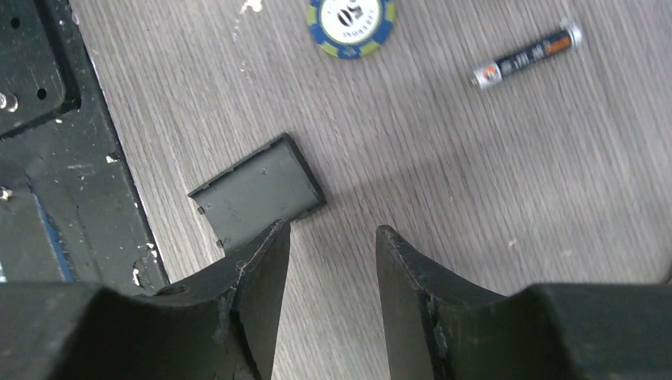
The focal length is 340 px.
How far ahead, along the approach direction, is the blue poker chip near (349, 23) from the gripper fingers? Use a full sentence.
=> Counting only the direction the gripper points, the blue poker chip near (349, 23) is ahead of the jaw tips by 0.075 metres.
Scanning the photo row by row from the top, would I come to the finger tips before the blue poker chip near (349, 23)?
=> No.
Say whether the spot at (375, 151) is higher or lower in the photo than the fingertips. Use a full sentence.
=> The spot at (375, 151) is higher in the photo.
